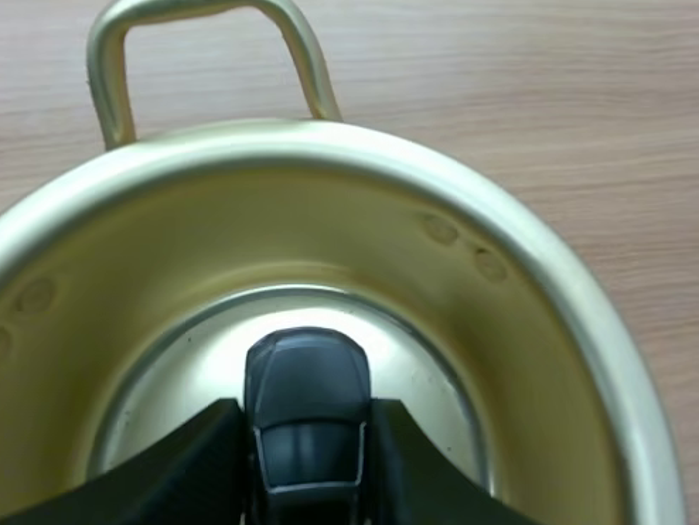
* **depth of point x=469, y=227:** 13 cm.
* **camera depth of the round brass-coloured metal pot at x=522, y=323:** 13 cm.
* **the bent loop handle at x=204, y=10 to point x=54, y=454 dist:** 12 cm.
